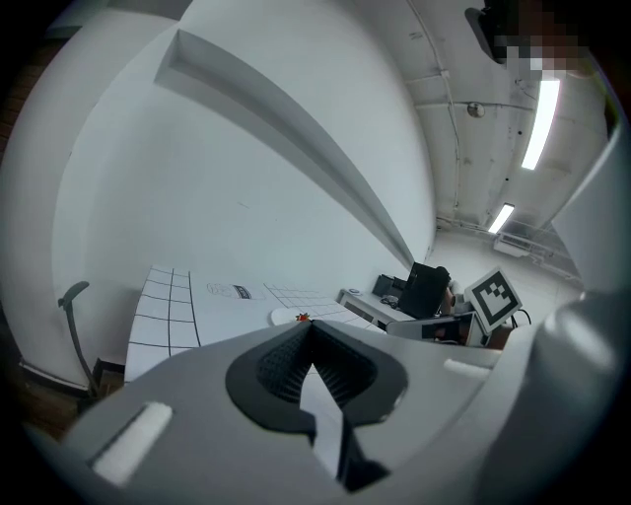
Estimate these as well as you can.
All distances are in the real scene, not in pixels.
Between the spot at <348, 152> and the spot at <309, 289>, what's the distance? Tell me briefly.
The distance is about 753 mm.
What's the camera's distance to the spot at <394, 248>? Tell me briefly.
Roughly 1681 mm from the viewpoint.
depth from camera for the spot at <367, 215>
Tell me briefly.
Somewhere near 1122 mm.
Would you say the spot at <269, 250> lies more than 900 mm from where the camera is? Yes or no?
No.
